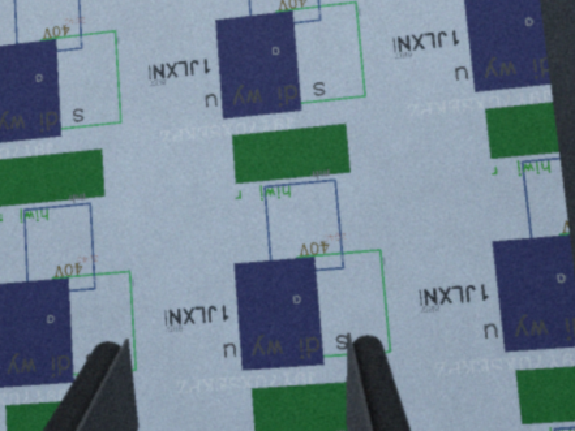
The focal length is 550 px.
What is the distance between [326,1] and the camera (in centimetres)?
19.0

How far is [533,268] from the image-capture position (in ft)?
0.581

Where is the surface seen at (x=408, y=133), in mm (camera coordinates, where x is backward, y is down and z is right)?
(-184, -28, 41)

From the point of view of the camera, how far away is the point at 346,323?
0.182 m

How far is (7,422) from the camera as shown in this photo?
0.192 m

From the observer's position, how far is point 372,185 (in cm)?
18.4

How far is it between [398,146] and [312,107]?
0.106 ft

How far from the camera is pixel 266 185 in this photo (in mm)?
188

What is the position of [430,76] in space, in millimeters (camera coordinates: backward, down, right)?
(-185, -47, 49)

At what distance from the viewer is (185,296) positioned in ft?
0.618

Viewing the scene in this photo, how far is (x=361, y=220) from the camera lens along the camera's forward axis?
0.184m

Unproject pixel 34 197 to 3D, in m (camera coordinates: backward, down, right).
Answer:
(-0.196, -0.006, -0.089)

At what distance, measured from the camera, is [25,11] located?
202mm

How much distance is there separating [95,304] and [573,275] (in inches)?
6.29
